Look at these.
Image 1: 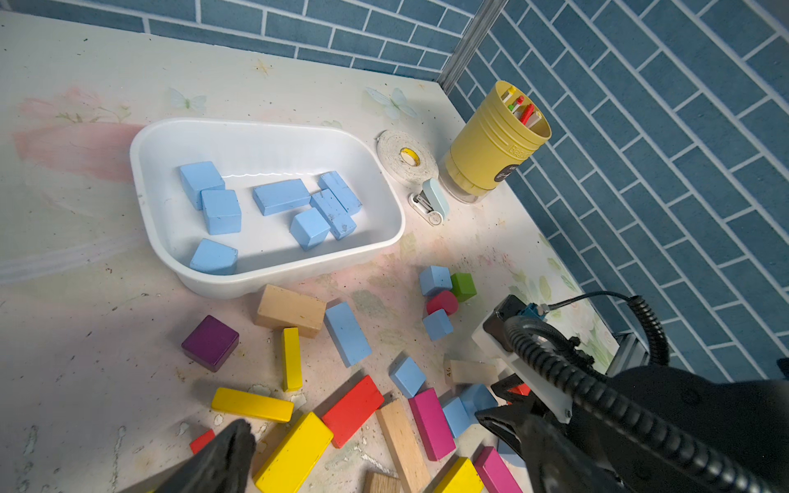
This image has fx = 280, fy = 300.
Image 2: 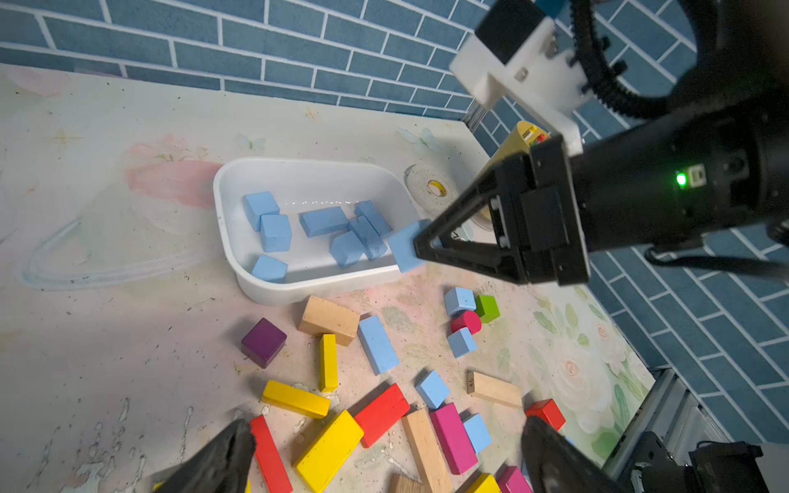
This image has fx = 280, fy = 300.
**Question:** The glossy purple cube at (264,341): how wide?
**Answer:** 0.032 m

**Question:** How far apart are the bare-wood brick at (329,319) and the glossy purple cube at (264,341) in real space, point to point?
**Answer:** 0.066 m

